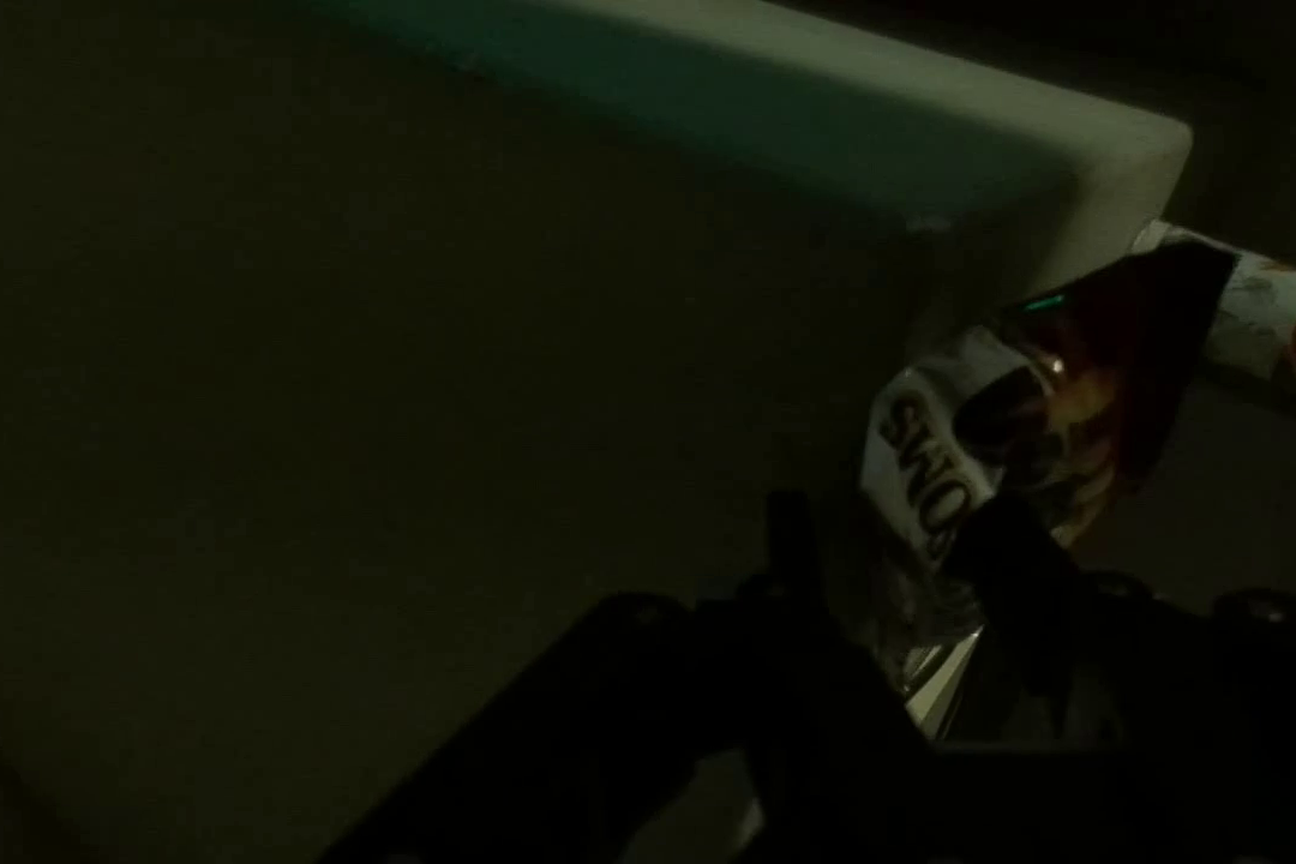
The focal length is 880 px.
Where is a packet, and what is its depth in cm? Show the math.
Location: (1029, 415)
Opposite edges: (874, 559), (1215, 247)
Span in the image = sqrt((1215 - 874)**2 + (559 - 247)**2) = 462 px
Real span ~ 8.3 cm
Depth = focal length * real span / span in the image = 880 * 8.3 / 462 = 15.8 cm
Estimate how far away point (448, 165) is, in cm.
18.7
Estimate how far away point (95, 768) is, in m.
0.492
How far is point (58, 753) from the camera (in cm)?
52.3
